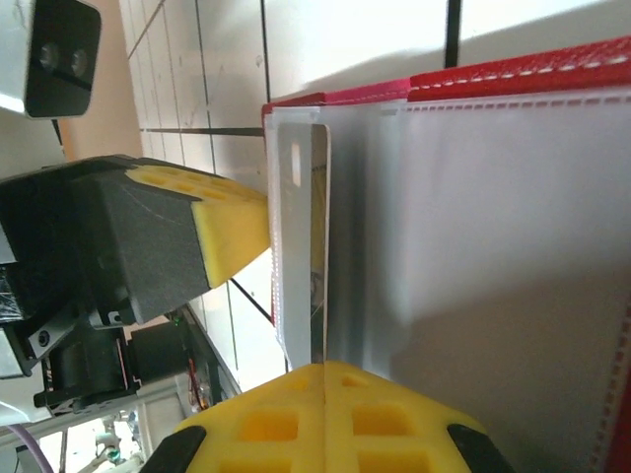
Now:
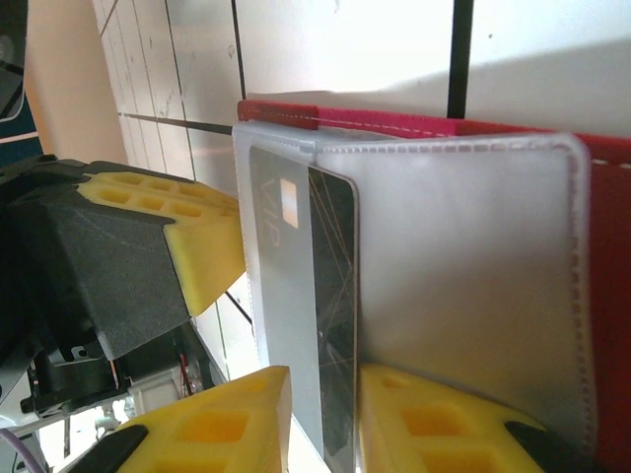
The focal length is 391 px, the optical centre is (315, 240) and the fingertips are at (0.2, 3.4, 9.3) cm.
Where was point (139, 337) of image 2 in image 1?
[165, 305]
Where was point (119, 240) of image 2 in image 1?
[154, 214]
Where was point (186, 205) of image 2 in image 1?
[214, 191]
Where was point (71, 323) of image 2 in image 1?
[109, 289]
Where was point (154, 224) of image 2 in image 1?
[183, 200]
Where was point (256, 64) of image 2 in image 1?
[281, 69]
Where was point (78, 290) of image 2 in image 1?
[118, 257]
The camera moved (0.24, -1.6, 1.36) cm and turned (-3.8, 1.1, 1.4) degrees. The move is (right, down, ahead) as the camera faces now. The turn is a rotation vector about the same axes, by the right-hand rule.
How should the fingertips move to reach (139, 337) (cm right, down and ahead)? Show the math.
In image 1: (165, 305)
Lens distortion: small
Without the rotation = (165, 305) rotated by (3.8, -1.1, -1.4) degrees = (159, 283)
Parallax in y = 283 - 337 = -54 px
Pixels from centre = 283 - 240 = 43 px
Depth = (focal length × move down - pixels from centre × move ahead) / parallax = (391 × (-1.6) - 43 × 1.36) / (-54) = (-625.6 - 58.48) / (-54) = -684.08 / (-54) = 12.7 cm
Right of the camera = (x - centre x) × depth / focal length = (139 - 315) × 12.7 / 391 = -5.7 cm
Down from the camera = (y - centre y) × depth / focal length = (337 - 240) × 12.7 / 391 = 3.2 cm
From the fingertips = (right, down, depth) - fingertips = (-5.7, 3.2, 12.7) - (0.2, 3.4, 9.3) = (-5.9, -0.2, 3.4) cm
Between the fingers? no
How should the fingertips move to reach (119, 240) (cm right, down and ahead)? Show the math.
In image 1: (154, 214)
Lens distortion: small
Without the rotation = (154, 214) rotated by (3.8, -1.1, -1.4) degrees = (143, 192)
Parallax in y = 192 - 240 = -48 px
Pixels from centre = 192 - 240 = -48 px
Depth = (focal length × move down - pixels from centre × move ahead) / parallax = (391 × (-1.6) - (-48) × 1.36) / (-48) = (-625.6 - (-65.28)) / (-48) = -560.32 / (-48) = 11.7 cm
Right of the camera = (x - centre x) × depth / focal length = (119 - 315) × 11.7 / 391 = -5.9 cm
Down from the camera = (y - centre y) × depth / focal length = (240 - 240) × 11.7 / 391 = 0.0 cm
From the fingertips = (right, down, depth) - fingertips = (-5.9, 0.0, 11.7) - (0.2, 3.4, 9.3) = (-6.1, -3.4, 2.4) cm
Between the fingers? no
